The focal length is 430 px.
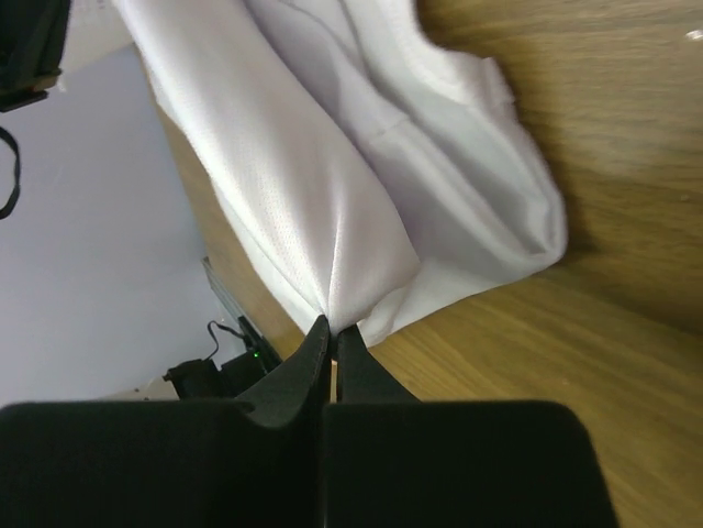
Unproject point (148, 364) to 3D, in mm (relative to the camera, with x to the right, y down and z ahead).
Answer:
(-417, 199, 869)

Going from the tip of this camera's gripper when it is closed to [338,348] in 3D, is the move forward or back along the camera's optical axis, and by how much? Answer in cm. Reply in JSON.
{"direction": "back", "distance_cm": 3.7}

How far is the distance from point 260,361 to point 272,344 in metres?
0.06

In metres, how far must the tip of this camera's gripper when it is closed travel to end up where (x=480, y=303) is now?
0.06

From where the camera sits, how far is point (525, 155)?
0.13 metres

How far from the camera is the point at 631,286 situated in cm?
11.8

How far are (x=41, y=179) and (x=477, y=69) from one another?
72.1cm

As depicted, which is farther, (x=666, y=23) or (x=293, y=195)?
(x=293, y=195)

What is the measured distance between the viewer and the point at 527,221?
0.447 ft

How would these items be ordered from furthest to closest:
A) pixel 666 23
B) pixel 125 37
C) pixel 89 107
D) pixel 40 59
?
pixel 89 107 → pixel 125 37 → pixel 40 59 → pixel 666 23

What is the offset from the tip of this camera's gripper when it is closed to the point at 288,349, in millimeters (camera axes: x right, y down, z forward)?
(-73, 79, 365)

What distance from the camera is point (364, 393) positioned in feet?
0.27

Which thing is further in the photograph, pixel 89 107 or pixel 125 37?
pixel 89 107

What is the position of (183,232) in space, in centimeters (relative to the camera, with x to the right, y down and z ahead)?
(-31.4, -6.2, 79.1)

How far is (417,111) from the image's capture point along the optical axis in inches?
6.13

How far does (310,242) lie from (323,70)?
0.260ft

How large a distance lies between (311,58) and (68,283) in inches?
28.47

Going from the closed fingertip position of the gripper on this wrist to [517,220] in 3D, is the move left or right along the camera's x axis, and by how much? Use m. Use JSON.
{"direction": "right", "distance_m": 0.059}

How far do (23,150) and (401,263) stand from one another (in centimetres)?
69.4

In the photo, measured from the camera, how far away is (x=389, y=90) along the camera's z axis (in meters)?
0.16

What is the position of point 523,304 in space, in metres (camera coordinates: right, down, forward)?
(0.061, 0.014, 0.156)

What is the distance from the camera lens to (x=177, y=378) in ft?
1.86

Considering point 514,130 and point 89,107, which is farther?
point 89,107

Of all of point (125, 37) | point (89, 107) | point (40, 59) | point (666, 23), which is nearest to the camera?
point (666, 23)

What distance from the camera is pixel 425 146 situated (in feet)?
0.51

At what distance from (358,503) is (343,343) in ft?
0.27

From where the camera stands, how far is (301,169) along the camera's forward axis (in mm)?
149
